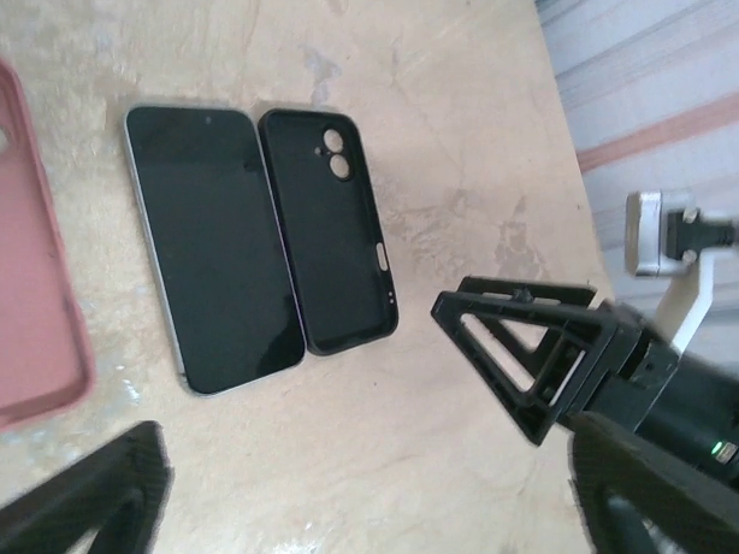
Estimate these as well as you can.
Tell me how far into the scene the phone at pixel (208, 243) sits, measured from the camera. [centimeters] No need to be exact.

The phone at pixel (208, 243) sits about 24 centimeters away.

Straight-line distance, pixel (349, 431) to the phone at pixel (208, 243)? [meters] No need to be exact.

Looks like 0.14 meters.

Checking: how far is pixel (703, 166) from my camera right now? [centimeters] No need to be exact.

That's 54 centimeters.

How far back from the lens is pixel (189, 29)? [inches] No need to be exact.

It's 10 inches away.

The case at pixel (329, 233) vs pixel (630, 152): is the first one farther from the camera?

no

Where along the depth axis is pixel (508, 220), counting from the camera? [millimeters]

About 445 millimeters.

